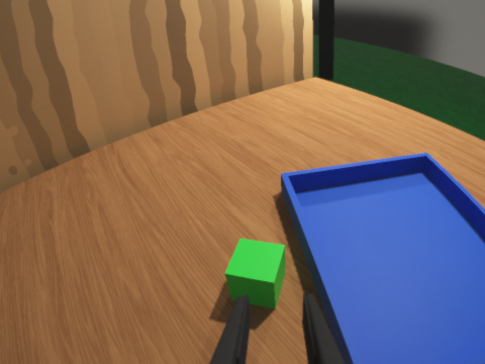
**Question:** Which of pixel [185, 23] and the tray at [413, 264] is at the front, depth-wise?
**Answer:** the tray at [413, 264]

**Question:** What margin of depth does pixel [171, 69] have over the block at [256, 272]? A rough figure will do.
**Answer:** 34 cm

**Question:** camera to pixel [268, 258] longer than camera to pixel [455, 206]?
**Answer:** no

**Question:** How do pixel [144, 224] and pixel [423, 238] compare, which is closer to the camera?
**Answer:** pixel [423, 238]

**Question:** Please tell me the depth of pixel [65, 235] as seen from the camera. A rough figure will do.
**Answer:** 34 cm

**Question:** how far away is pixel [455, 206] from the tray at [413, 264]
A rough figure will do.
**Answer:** 12 cm

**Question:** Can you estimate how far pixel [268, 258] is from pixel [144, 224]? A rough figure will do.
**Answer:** 17 cm

